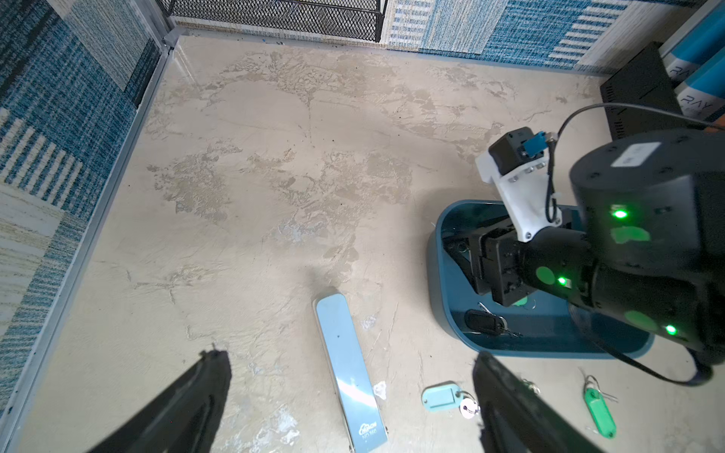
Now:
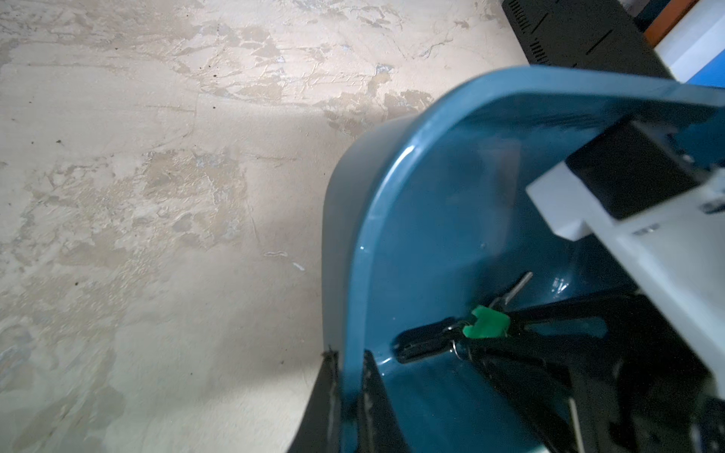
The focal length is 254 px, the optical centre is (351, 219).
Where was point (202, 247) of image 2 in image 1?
[390, 203]
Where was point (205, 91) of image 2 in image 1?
[395, 125]
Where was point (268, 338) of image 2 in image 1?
[416, 251]
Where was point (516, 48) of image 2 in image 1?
[602, 121]
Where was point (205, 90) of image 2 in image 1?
[395, 125]
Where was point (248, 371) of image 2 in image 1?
[406, 261]
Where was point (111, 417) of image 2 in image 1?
[354, 259]
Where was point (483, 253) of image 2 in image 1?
hidden
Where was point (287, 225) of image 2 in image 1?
[430, 203]
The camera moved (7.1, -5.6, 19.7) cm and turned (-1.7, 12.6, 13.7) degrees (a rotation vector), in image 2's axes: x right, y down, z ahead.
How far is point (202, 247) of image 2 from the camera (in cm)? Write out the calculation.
Match in image 1: (390, 203)
Lens distortion: small
Without the rotation = (390, 203) rotated by (1.7, -12.6, -13.7) degrees = (329, 194)
Shift in x = 329 - 202 = 127 px
Pixels from centre = 329 - 351 = -22 px
Depth = (focal length * move right - pixels from centre * move ahead) / shift = (254 * 7.1 - (-22) * 19.7) / 127 = (1803.4 - (-433.4)) / 127 = 2236.8 / 127 = 17.6 cm
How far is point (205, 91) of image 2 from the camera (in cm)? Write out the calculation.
Match in image 1: (395, 125)
Lens distortion: small, but non-square pixels can throw off triangulation
Estimated depth: about 22.7 cm
